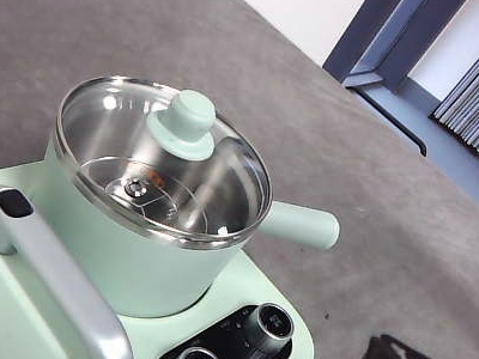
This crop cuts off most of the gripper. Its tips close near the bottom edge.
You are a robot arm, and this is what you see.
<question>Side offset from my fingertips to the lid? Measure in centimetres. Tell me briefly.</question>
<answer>Around 2.2 centimeters to the left.</answer>
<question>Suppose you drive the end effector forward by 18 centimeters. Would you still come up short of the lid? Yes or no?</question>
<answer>Yes</answer>
